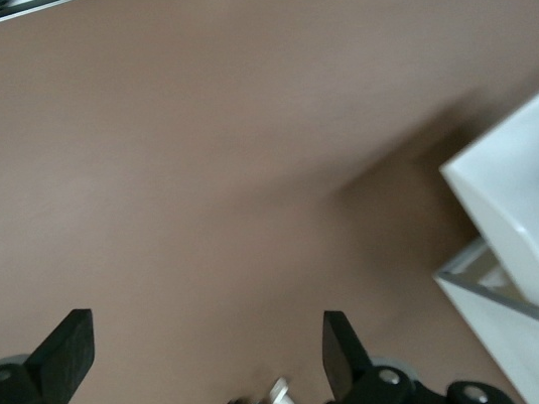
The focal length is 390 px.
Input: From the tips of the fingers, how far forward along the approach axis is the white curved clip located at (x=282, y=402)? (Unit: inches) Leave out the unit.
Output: 13.7
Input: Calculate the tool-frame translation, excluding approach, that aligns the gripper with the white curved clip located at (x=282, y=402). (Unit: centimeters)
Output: right: 7.8 / down: 26.9
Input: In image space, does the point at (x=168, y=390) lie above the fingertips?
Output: no
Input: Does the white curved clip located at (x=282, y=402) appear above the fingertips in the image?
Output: no
